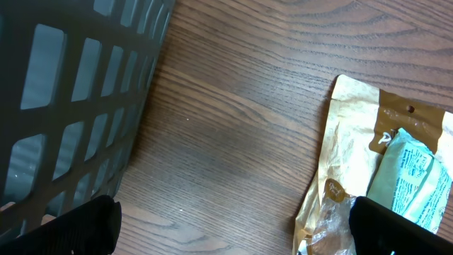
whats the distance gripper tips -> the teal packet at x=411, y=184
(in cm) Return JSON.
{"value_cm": 18.6}
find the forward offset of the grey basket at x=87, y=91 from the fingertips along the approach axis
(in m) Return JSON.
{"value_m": 0.044}
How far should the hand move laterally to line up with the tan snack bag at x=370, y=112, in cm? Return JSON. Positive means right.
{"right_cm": 13.5}
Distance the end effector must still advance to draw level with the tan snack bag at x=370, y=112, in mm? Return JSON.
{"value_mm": 129}
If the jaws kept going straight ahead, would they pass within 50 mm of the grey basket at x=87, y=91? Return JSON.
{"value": false}
